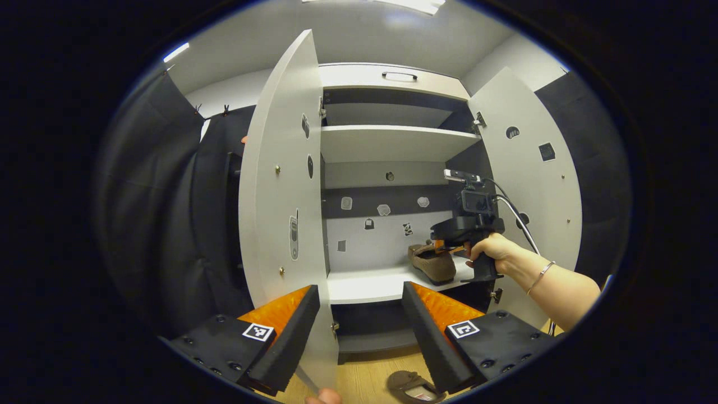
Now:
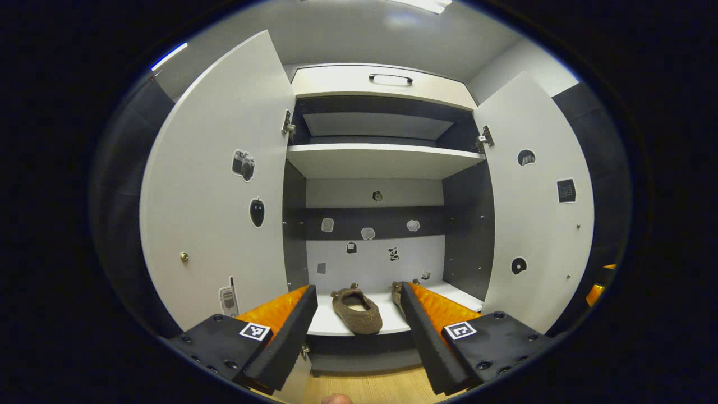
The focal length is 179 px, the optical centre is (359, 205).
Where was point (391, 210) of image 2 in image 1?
[403, 188]
